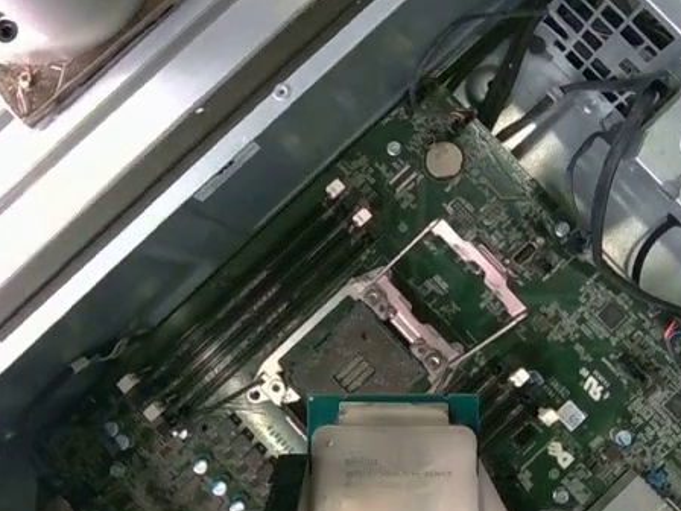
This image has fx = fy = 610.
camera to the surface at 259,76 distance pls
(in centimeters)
18.2
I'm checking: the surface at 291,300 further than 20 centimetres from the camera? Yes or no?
Yes.
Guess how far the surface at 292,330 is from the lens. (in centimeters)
32.6
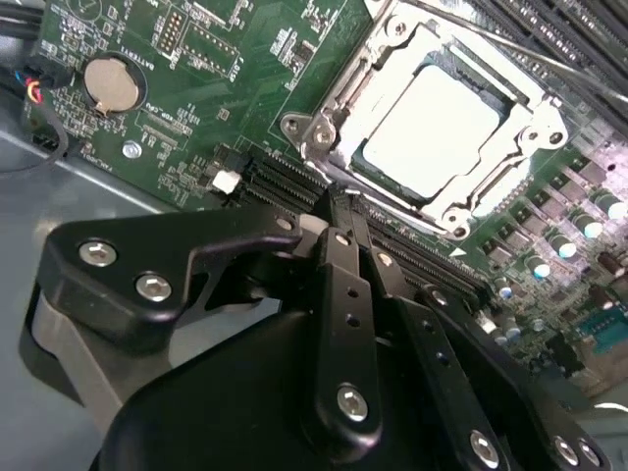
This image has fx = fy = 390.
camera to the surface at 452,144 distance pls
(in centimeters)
15.5
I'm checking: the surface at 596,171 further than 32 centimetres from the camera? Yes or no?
No.
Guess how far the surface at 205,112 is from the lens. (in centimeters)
15.7
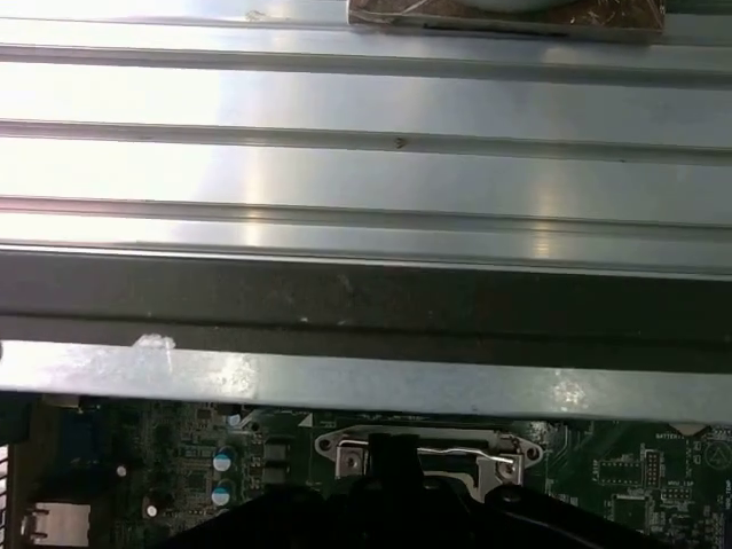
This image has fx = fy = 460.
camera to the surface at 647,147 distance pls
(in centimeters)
23.7
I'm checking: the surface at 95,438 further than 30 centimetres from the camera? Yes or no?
No.
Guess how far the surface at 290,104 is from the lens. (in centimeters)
23.8
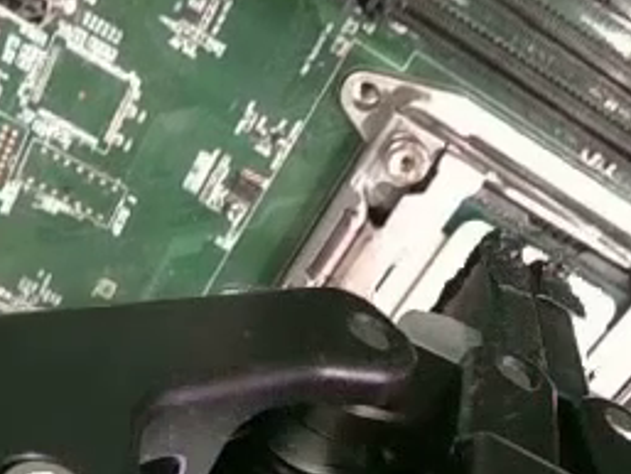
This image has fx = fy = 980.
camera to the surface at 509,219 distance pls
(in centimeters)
19.4
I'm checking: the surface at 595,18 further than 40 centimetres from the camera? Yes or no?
No.
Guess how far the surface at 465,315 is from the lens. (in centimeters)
14.7
